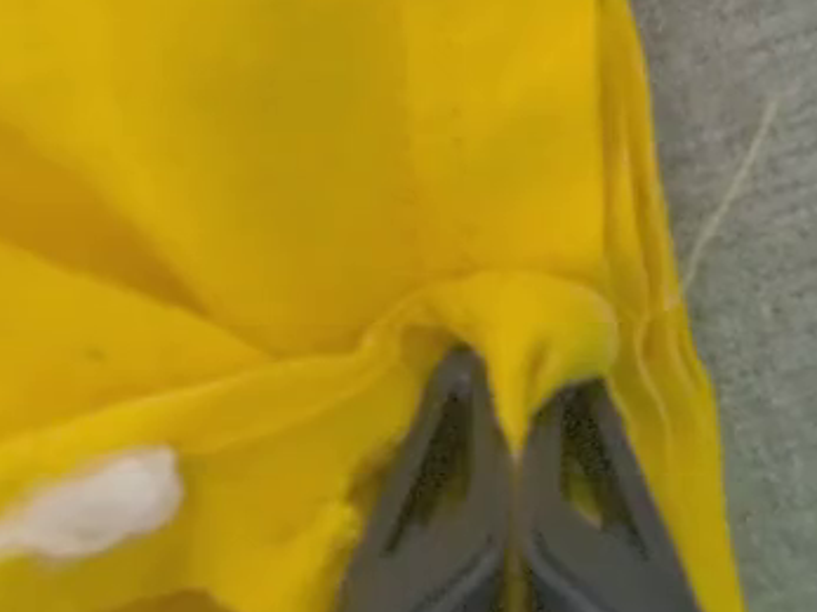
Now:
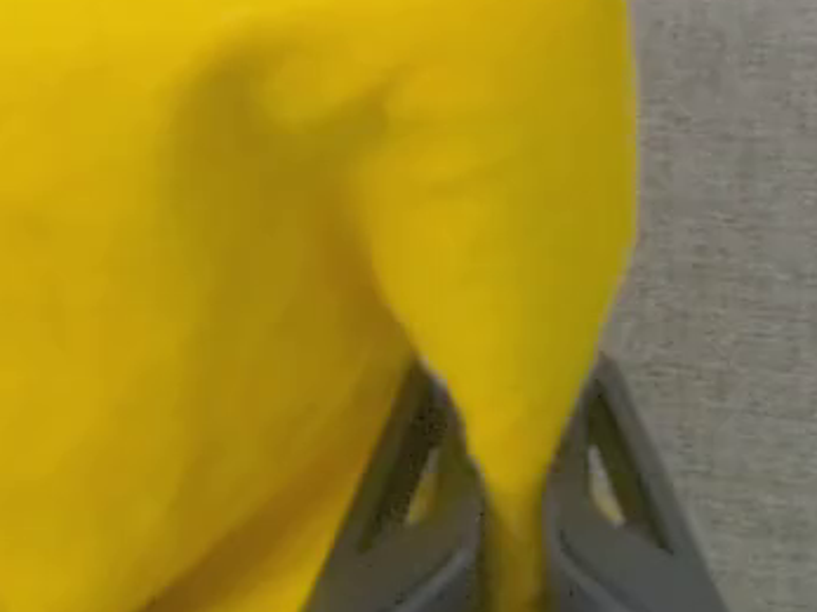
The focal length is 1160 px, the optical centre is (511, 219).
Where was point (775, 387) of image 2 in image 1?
out of view
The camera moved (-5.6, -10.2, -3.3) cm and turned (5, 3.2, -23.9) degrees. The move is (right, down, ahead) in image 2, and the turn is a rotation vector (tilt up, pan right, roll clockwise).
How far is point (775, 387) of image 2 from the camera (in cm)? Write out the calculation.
Match in image 1: out of view, so can't triangulate
Depth by eye ~ 16.3 cm
